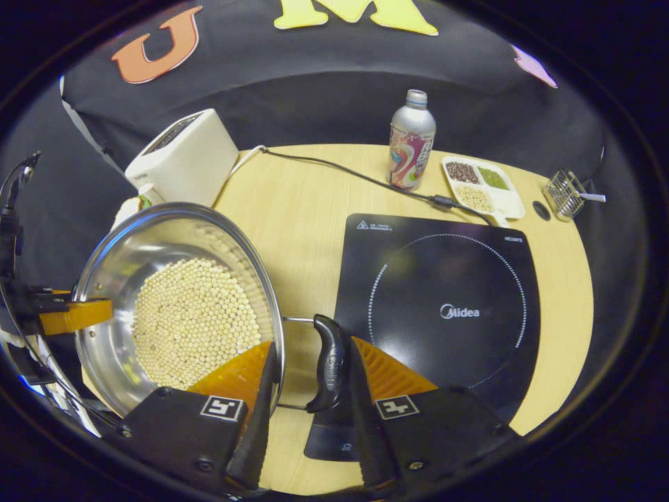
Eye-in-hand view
Operator: Tell me how far into the scene the printed metal bottle seen at <410, 143> sits, measured from the camera. I need it in inches.
Robot: approximately 11.0 inches
Operator: What depth does the camera see the flat black induction cooktop seen at <445, 314> at? I need it in inches.
Robot: approximately 8.5 inches
Operator: I'd like the distance from the camera to the surface at <185, 362>. I need it in inches.
Robot: approximately 6.3 inches
